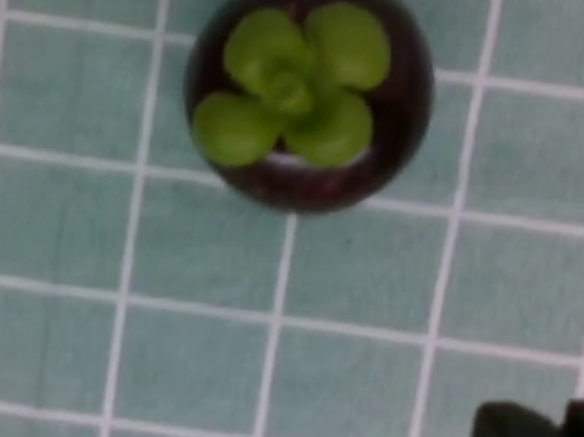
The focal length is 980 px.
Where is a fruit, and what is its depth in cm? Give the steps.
Location: (238, 132)
Endpoints: (204, 99), (261, 157)
Size in pixels = sqrt((261 - 204)^2 + (157 - 99)^2) = 81 px
True size: about 2.0 cm
Distance from the camera = focal length * true size / size in pixels = 980 * 2.0 / 81 = 24.2 cm
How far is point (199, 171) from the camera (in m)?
0.305
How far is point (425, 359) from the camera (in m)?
0.314
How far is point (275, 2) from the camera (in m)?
0.251
